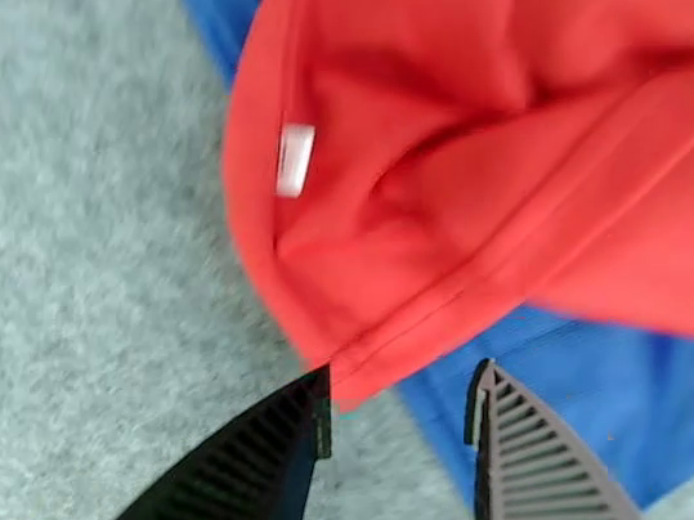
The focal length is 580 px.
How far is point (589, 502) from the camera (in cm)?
8.5
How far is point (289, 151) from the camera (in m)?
0.16
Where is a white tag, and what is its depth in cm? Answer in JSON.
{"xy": [299, 135], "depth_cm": 15.7}
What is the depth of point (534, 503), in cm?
8.5
